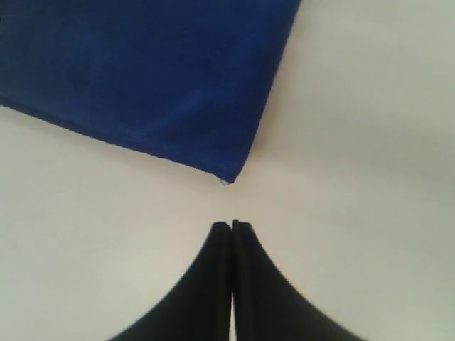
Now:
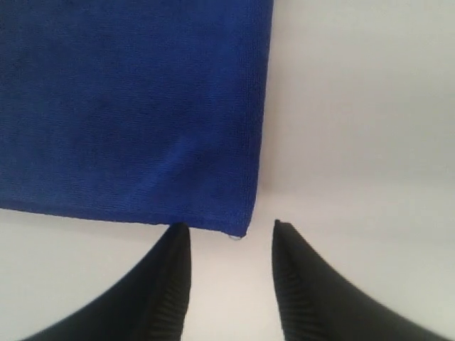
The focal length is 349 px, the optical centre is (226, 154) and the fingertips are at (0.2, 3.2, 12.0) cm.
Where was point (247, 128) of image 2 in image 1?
[255, 94]
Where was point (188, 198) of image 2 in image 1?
[193, 142]
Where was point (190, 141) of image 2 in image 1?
[207, 94]
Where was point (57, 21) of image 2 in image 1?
out of view
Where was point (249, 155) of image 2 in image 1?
[251, 118]
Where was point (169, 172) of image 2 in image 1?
[183, 116]
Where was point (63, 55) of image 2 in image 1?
out of view
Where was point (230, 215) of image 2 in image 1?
[225, 164]
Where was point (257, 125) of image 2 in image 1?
[264, 92]
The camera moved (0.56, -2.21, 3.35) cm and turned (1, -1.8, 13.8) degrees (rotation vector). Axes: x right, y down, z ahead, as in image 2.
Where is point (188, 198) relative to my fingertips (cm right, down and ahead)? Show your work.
In image 1: (193, 142)
Lens distortion: small
Corrected for the turn = (193, 142) rotated by (-1, 1.8, -13.8) degrees = (203, 155)
Shift in y = 155 − 198 = -43 px
Pixels from centre = 155 − 154 = 1 px
Depth = (focal length × move down − pixels from centre × move ahead) / shift = (349 × (-2.21) − 1 × 3.35) / (-43) = (-771.29 − 3.35) / (-43) = -774.64 / (-43) = 18.0 cm
Right of the camera = (x − centre x) × depth / focal length = (188 − 226) × 18.0 / 349 = -2.0 cm
Down from the camera = (y − centre y) × depth / focal length = (198 − 154) × 18.0 / 349 = 2.3 cm
Offset = (right, down, depth) − fingertips = (-2.0, 2.3, 18.0) − (0.2, 3.2, 12.0) = (-2.2, -0.9, 6.0) cm
If I closed now, would that point be between the fingertips? no
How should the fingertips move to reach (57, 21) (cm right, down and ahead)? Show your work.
In image 1: out of view, so can't triangulate
Depth ≈ 19.8 cm
Right of the camera ≈ -9.4 cm
Down from the camera ≈ -7.5 cm
Offset = (right, down, depth) − fingertips = (-9.4, -7.5, 19.8) − (0.2, 3.2, 12.0) = (-9.6, -10.7, 7.8) cm
If I closed now, would that point be between the fingertips? no
